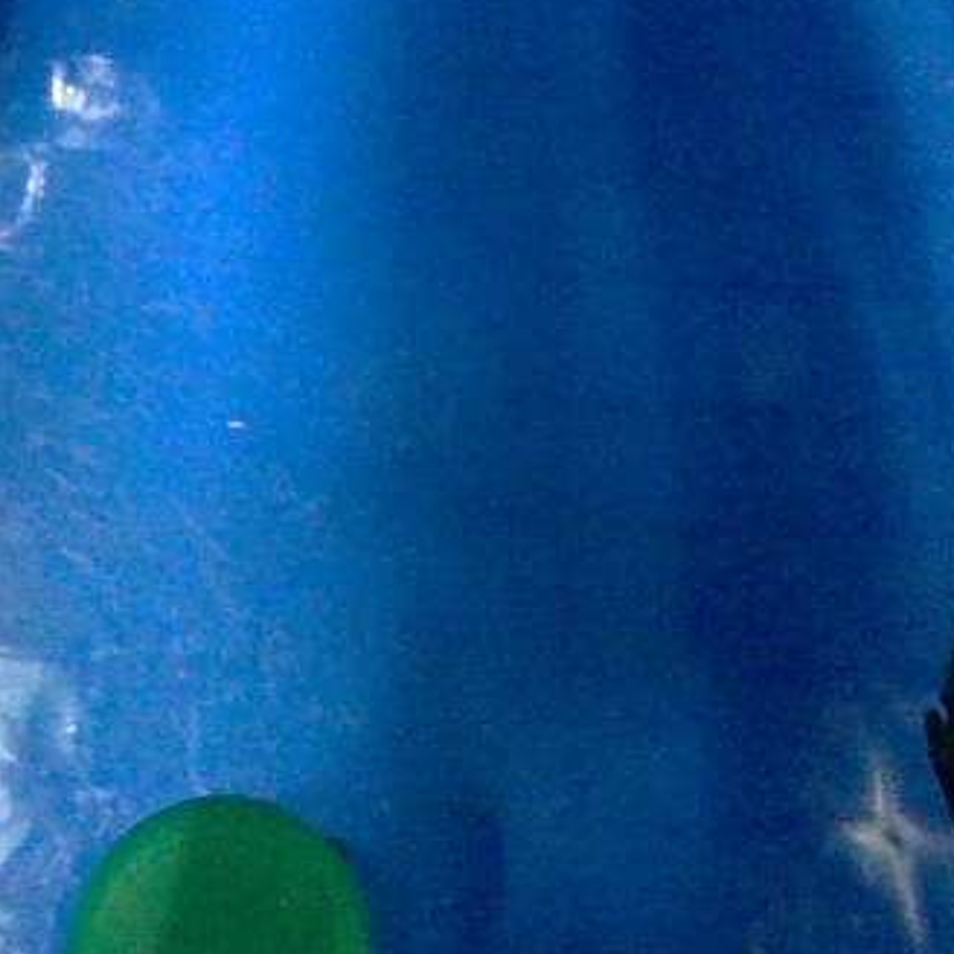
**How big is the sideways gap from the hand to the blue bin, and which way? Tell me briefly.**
My estimate is 27 mm right.

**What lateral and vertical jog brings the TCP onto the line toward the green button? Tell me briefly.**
Jog 24 mm left and 55 mm down.

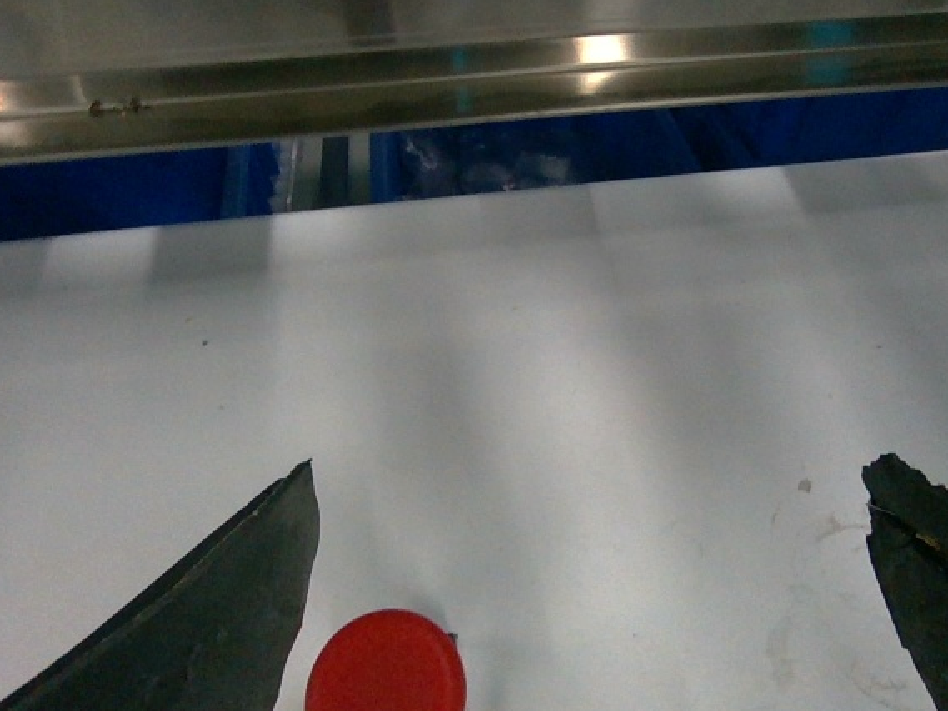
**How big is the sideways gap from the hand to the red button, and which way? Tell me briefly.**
My estimate is 41 mm left.

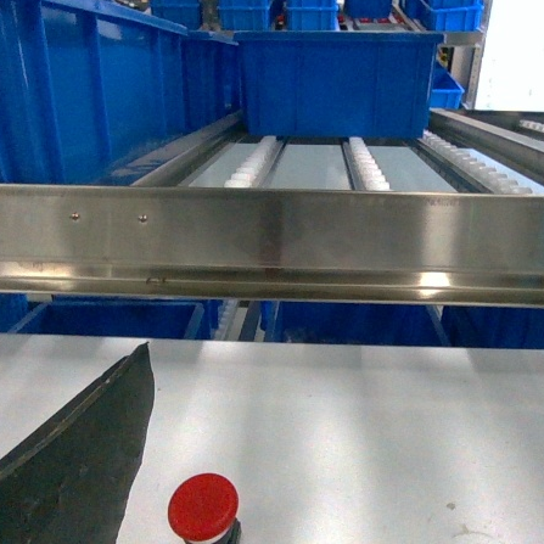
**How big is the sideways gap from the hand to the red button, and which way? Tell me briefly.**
My estimate is 60 mm left.

